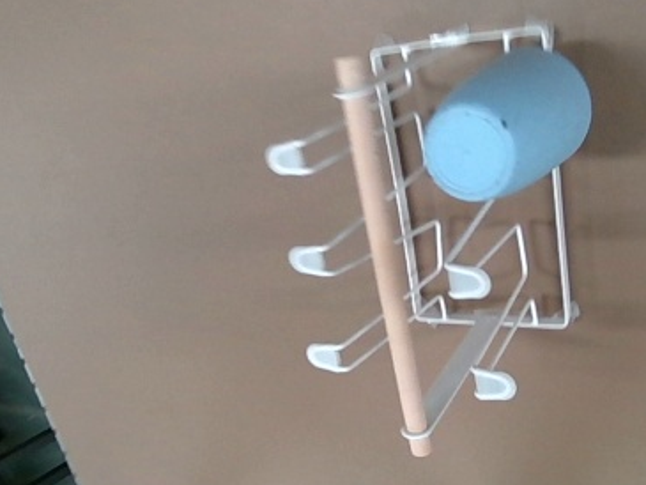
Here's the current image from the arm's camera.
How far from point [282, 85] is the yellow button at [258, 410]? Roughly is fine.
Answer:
can't see any yellow button
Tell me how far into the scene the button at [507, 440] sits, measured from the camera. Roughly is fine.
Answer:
not in view
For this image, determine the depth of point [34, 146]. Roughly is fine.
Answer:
766 mm
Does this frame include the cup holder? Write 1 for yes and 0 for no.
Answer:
1
